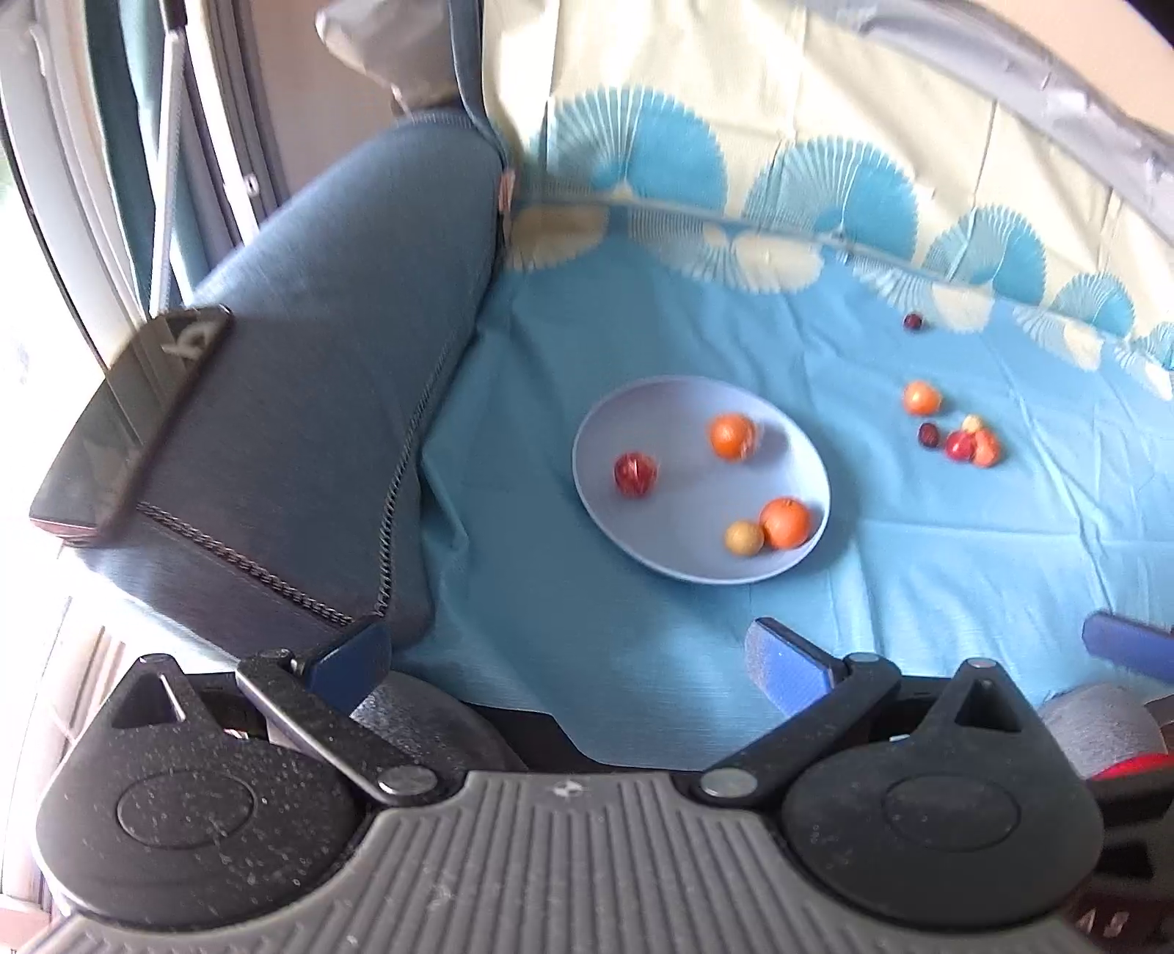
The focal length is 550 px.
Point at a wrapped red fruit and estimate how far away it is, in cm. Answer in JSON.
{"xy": [635, 474], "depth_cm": 38.9}
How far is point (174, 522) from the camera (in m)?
0.198
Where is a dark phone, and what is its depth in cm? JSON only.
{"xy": [125, 419], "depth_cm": 21.0}
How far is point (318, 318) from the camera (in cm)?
30.2
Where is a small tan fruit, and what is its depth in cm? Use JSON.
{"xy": [743, 539], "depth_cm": 36.2}
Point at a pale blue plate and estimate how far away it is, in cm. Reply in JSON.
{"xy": [690, 507], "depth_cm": 39.8}
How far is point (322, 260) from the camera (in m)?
0.329
